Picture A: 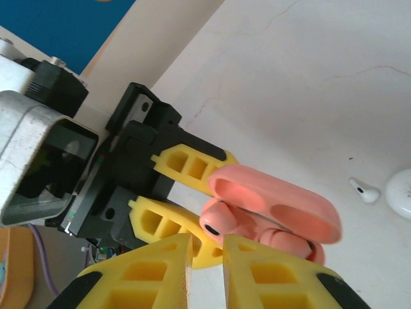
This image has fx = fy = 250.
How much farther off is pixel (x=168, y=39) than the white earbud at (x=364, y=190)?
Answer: 15.0 inches
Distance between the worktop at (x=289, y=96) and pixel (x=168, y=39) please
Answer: 15.9 inches
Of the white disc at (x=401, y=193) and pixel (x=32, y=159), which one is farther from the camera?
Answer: The white disc at (x=401, y=193)
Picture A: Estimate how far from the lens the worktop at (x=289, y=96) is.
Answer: 14.8 inches
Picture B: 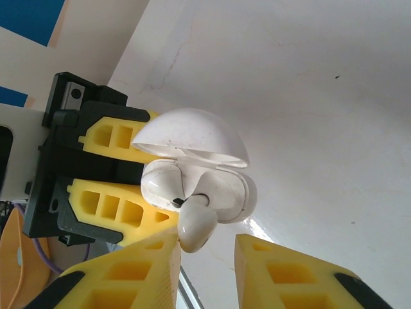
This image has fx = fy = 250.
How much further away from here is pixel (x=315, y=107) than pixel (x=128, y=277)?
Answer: 7.3 inches
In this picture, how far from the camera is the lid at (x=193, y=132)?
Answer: 3.4 inches
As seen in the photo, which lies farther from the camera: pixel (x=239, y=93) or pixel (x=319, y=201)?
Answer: Pixel (x=239, y=93)
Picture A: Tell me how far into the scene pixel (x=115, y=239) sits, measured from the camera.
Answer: 5.0 inches
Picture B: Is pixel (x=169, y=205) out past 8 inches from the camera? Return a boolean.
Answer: False
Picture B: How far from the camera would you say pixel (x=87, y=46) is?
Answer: 23.3 inches
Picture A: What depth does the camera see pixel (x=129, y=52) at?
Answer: 24.3 inches
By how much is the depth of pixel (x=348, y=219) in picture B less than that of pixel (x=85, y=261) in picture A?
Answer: 11.5 inches
